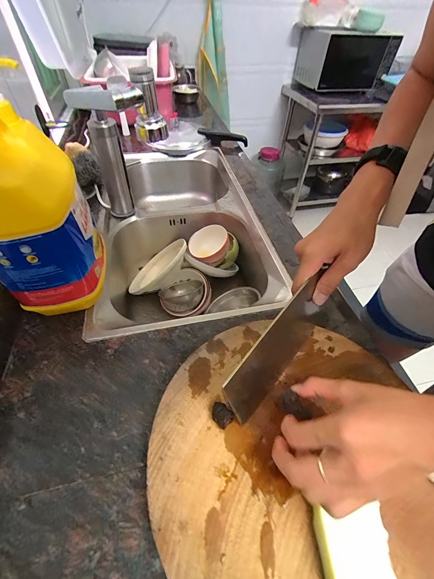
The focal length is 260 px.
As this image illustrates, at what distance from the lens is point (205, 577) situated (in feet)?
0.757

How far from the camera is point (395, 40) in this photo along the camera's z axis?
59.70 inches

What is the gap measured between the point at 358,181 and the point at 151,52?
54.31 inches

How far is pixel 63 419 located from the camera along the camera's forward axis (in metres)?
0.348

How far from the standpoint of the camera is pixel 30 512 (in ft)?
0.938

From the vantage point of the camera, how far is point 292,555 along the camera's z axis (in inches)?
9.50

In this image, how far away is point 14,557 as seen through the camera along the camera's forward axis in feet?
0.860

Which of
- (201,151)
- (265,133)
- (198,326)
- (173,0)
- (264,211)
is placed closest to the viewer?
(198,326)

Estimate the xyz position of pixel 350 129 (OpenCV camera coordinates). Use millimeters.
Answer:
(928, -1115, 1805)

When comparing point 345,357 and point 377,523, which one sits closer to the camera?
point 377,523

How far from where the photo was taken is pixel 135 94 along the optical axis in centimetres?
37.5

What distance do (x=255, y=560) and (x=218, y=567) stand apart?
0.034 meters

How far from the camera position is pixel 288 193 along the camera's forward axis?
204.1cm

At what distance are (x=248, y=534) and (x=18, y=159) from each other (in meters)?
0.483

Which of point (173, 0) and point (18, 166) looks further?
point (173, 0)

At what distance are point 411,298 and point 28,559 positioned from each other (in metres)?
0.729

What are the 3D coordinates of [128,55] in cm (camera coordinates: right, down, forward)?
(-43.0, -113.0, 125.3)

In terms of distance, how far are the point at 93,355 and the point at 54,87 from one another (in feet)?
4.437

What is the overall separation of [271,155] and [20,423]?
6.864 feet

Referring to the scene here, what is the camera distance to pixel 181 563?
23.6 centimetres

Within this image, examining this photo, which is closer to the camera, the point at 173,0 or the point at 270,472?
the point at 270,472

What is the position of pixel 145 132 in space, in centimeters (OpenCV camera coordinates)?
(-11.4, -25.2, 41.7)

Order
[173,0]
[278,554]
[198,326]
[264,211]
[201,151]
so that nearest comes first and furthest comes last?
[278,554] < [198,326] < [264,211] < [201,151] < [173,0]
